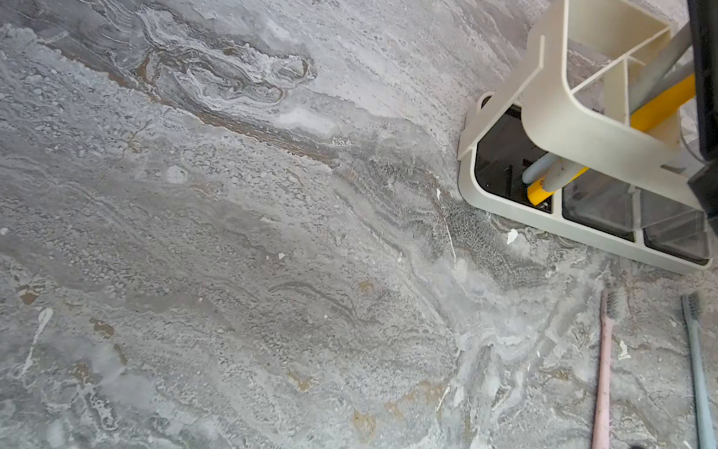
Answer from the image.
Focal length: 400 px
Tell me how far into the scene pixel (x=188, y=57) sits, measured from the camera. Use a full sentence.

The z-distance from the camera to pixel (x=188, y=57) is 265 millimetres.

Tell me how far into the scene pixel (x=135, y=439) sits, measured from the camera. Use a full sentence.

The z-distance from the camera to pixel (x=135, y=439) is 202 millimetres.

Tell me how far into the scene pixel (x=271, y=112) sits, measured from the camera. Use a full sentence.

The z-distance from the camera to pixel (x=271, y=112) is 265 millimetres.

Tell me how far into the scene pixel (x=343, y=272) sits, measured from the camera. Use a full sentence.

The z-distance from the camera to pixel (x=343, y=272) is 243 millimetres.

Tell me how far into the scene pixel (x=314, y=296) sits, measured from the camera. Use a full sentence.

The z-distance from the camera to pixel (x=314, y=296) is 236 millimetres.

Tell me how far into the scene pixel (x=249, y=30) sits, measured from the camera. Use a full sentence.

The z-distance from the camera to pixel (x=249, y=30) is 279 millimetres.

